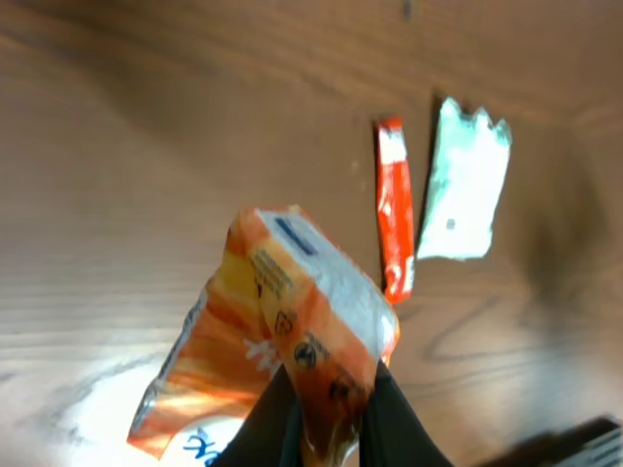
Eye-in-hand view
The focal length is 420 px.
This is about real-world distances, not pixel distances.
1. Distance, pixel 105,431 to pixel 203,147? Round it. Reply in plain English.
Best guess: 19 cm.
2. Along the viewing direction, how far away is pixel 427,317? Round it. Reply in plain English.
I'd say 40 cm.
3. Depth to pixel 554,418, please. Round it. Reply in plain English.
About 52 cm from the camera.
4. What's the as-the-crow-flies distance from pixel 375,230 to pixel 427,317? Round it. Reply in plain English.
Just about 11 cm.
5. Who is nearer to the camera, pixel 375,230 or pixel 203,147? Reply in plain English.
Pretty sure it's pixel 203,147.
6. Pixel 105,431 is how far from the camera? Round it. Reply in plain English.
Close to 27 cm.
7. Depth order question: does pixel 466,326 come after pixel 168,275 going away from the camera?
Yes
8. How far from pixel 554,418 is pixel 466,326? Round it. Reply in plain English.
Roughly 23 cm.
